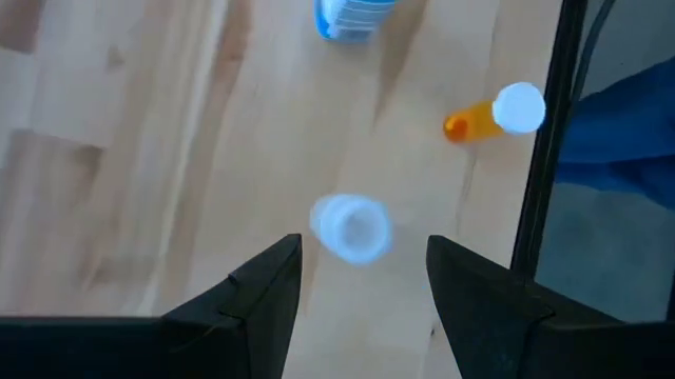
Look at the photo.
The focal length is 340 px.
The z-distance from the camera to the small white bottle seen at (350, 224) is 8.9 inches.
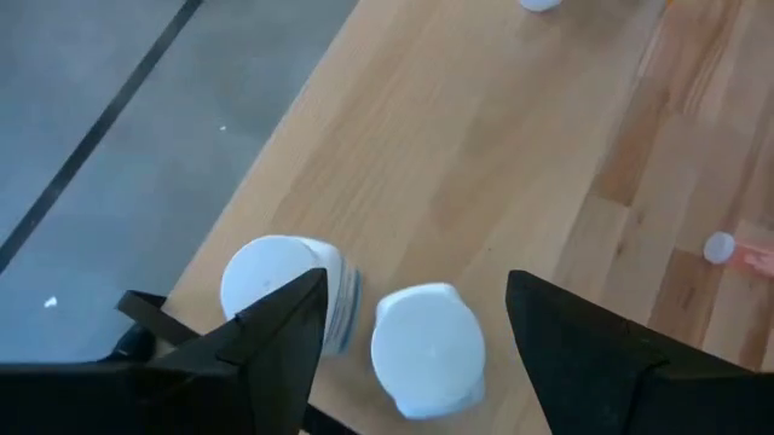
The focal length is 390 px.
The z-distance from the camera to the round white cap seen at (721, 245) is 13.7 inches.
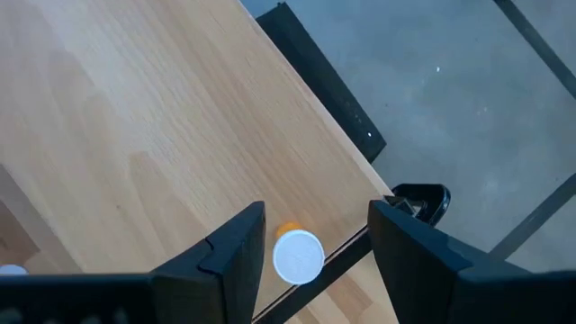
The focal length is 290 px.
The z-distance from the camera to the white cap seen at (299, 251) is 5.8 inches.
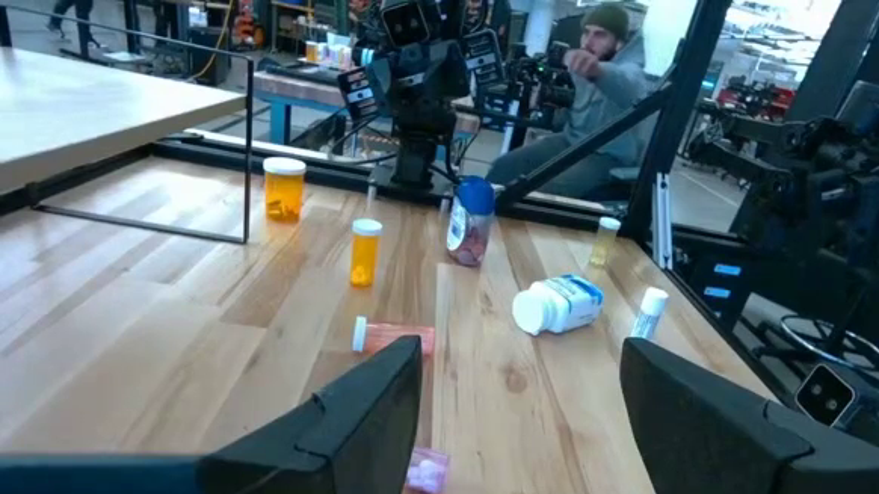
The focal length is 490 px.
The z-distance from the camera to the white bottle seen at (559, 307) is 17.9 inches.
